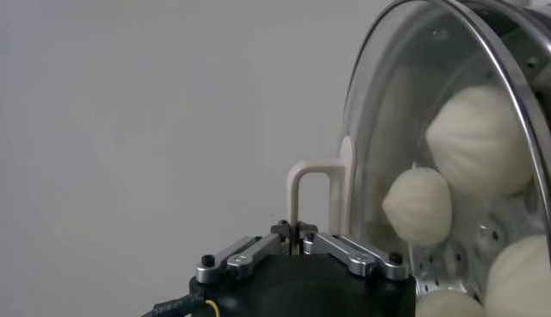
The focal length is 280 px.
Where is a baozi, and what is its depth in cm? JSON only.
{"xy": [417, 199], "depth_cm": 25.9}
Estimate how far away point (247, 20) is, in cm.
51.4
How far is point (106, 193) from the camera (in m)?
0.561
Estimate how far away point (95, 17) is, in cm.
51.5
